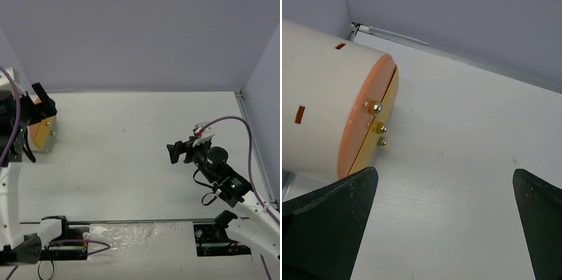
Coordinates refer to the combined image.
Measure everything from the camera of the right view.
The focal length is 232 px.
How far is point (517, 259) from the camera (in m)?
0.515
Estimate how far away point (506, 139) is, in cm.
61.2
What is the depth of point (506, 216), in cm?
54.2
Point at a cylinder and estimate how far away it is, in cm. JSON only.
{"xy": [314, 100], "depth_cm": 27.4}
